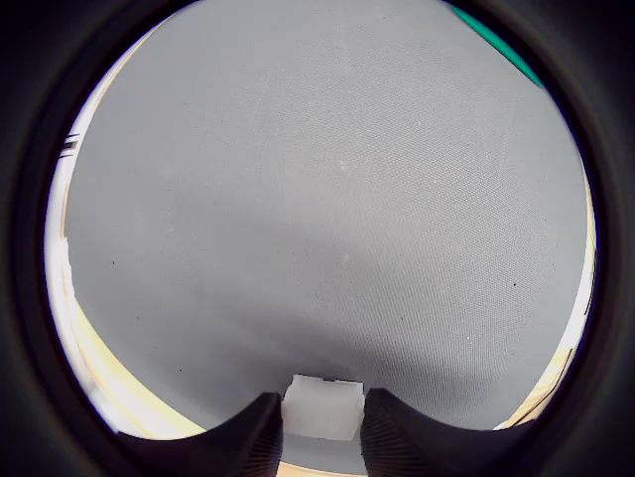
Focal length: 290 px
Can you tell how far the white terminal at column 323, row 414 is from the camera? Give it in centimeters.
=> about 6.7 centimeters
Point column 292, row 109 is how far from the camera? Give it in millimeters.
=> about 77 millimeters
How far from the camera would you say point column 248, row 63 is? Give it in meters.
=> about 0.075 meters
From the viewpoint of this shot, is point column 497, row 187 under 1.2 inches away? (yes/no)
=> no
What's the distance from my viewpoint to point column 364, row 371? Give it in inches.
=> about 3.4 inches
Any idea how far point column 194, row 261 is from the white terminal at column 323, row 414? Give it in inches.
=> about 2.6 inches
